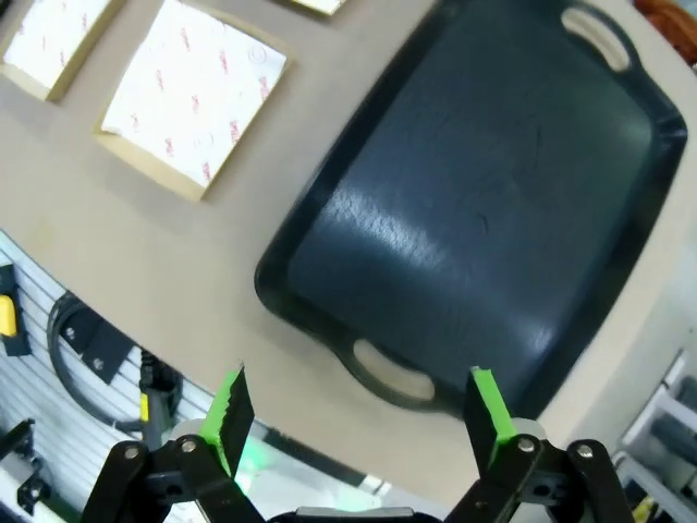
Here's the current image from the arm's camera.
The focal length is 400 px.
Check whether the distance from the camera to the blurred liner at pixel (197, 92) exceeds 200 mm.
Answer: yes
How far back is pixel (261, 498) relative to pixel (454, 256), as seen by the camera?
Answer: That's about 150 mm.
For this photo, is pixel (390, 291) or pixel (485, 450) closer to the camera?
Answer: That would be pixel (485, 450).
